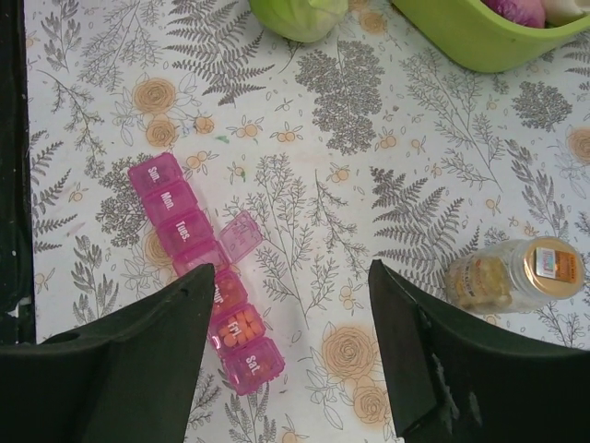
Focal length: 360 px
**Question:** Camera distance of the surface at column 407, row 385 (centimetres)?
**Answer:** 10.1 centimetres

**Question:** what depth is the surface at column 487, row 97 at
Use centimetres.
**Answer:** 36.5 centimetres

**Question:** The surface at column 253, row 60: less than 20 centimetres from camera?
**Answer:** no

**Question:** Estimate depth: the surface at column 529, row 73. Use centimetres.
**Answer:** 37.8 centimetres

**Question:** From the camera, how far is the surface at column 524, row 345 (centimetres)?
**Answer:** 7.0 centimetres

